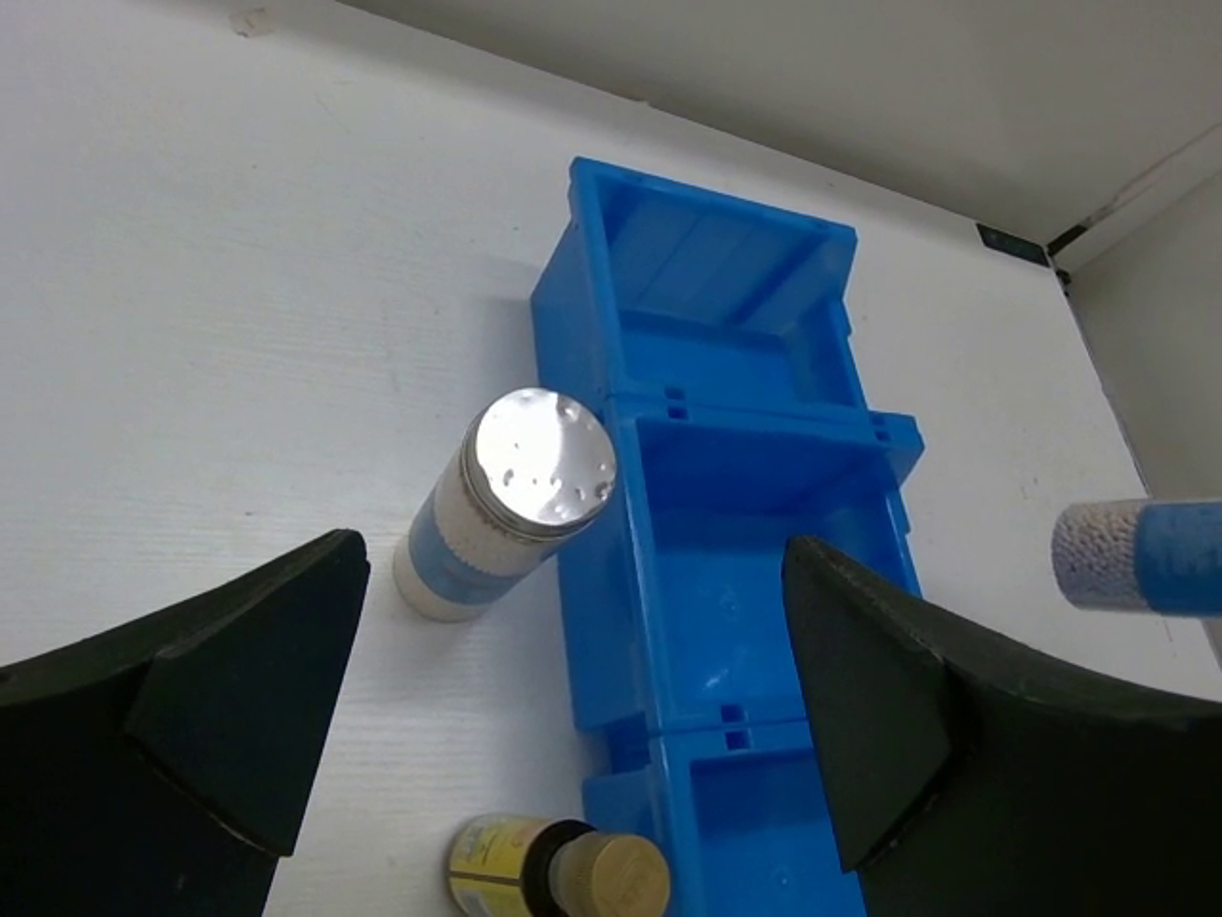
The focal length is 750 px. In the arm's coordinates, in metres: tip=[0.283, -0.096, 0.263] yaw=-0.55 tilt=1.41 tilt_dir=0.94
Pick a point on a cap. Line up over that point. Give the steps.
Cap: at (604, 874)
Spot straight below the gripper: (350, 739)
Gap right in the image ≈ 0.058 m
Gap up in the image ≈ -0.056 m
Image right, in the arm's axes = (cos(yaw), sin(yaw)) = (cos(-0.55), sin(-0.55)) = (0.853, -0.523)
Image up, in the arm's axes = (-sin(yaw), cos(yaw)) = (0.523, 0.853)
Move = gap right * image right + gap up * image up = 0.058 * (0.853, -0.523) + (-0.056) * (0.523, 0.853) = (0.020, -0.078) m
Target = tip + move = (0.283, -0.096) + (0.020, -0.078) = (0.303, -0.174) m
Length of the move = sqrt(0.020^2 + (-0.078)^2) = 0.081 m
Lined up before the move (within 0.02 m)? 0.081 >= 0.02, so no
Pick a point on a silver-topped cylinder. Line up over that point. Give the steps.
Silver-topped cylinder: at (527, 478)
Spot straight below the gripper: (350, 739)
Gap right in the image ≈ 0.027 m
Gap up in the image ≈ 0.071 m
Image right, in the arm's axes = (cos(yaw), sin(yaw)) = (cos(-0.55), sin(-0.55)) = (0.853, -0.523)
Image up, in the arm's axes = (-sin(yaw), cos(yaw)) = (0.523, 0.853)
Move = gap right * image right + gap up * image up = 0.027 * (0.853, -0.523) + 0.071 * (0.523, 0.853) = (0.060, 0.046) m
Target = tip + move = (0.283, -0.096) + (0.060, 0.046) = (0.343, -0.050) m
Length of the move = sqrt(0.060^2 + 0.046^2) = 0.076 m
Lined up before the move (within 0.02 m)? 0.076 >= 0.02, so no
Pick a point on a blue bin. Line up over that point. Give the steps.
Blue bin: at (680, 291)
Spot straight below the gripper: (350, 739)
Gap right in the image ≈ 0.169 m
Gap up in the image ≈ 0.303 m
Image right, in the arm's axes = (cos(yaw), sin(yaw)) = (cos(-0.55), sin(-0.55)) = (0.853, -0.523)
Image up, in the arm's axes = (-sin(yaw), cos(yaw)) = (0.523, 0.853)
Move = gap right * image right + gap up * image up = 0.169 * (0.853, -0.523) + 0.303 * (0.523, 0.853) = (0.303, 0.170) m
Target = tip + move = (0.283, -0.096) + (0.303, 0.170) = (0.586, 0.074) m
Length of the move = sqrt(0.303^2 + 0.170^2) = 0.347 m
Lined up before the move (within 0.02 m)? 0.347 >= 0.02, so no
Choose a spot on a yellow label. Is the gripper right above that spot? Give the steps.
Yellow label: at (489, 851)
Spot straight below the gripper: (350, 739)
Gap right in the image ≈ 0.050 m
Gap up in the image ≈ -0.048 m
Image right, in the arm's axes = (cos(yaw), sin(yaw)) = (cos(-0.55), sin(-0.55)) = (0.853, -0.523)
Image up, in the arm's axes = (-sin(yaw), cos(yaw)) = (0.523, 0.853)
Move = gap right * image right + gap up * image up = 0.050 * (0.853, -0.523) + (-0.048) * (0.523, 0.853) = (0.018, -0.067) m
Target = tip + move = (0.283, -0.096) + (0.018, -0.067) = (0.301, -0.163) m
Length of the move = sqrt(0.018^2 + (-0.067)^2) = 0.069 m
Lined up (within 0.02 m)? 0.069 >= 0.02, so no
